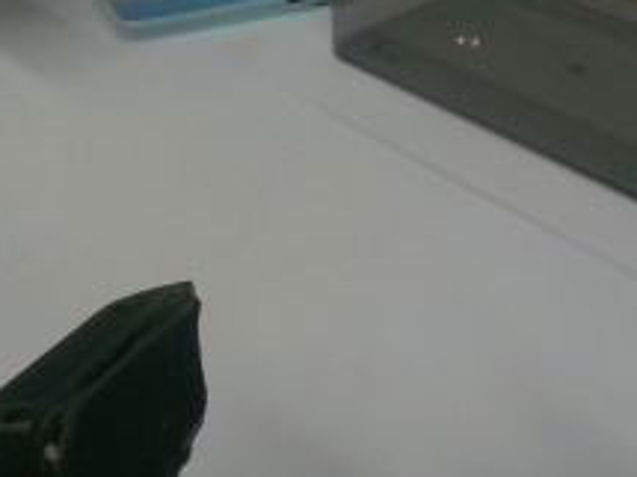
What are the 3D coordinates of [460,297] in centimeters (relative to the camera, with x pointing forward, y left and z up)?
(21.8, -4.9, -2.0)

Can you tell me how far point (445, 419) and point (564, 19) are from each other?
15.7 cm

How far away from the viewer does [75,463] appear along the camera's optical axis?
0.06 metres

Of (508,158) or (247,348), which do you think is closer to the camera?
(247,348)

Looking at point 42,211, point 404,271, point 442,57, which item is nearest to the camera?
point 404,271

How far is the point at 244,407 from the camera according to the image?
0.19 meters

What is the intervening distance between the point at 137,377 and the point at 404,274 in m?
0.16

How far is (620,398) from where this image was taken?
7.18 inches

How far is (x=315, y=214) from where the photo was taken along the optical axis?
0.26 meters

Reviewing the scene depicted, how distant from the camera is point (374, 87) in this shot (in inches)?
12.94

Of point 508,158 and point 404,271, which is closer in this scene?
point 404,271

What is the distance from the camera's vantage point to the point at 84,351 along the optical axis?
0.07 m

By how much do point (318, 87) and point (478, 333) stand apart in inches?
6.78

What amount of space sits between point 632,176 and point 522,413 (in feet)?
0.39

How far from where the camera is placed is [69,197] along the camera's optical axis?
272 millimetres

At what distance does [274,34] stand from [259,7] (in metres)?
0.03

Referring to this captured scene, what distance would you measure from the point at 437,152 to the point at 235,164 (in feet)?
0.28

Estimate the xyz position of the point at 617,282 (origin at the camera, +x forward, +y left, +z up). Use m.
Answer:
(0.217, -0.107, -0.016)

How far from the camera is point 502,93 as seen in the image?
27.6cm

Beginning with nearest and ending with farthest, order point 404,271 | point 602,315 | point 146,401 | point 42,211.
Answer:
point 146,401
point 602,315
point 404,271
point 42,211

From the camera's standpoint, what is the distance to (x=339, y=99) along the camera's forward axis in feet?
1.05

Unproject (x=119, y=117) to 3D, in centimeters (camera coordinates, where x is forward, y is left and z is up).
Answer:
(31.6, 8.9, 5.5)
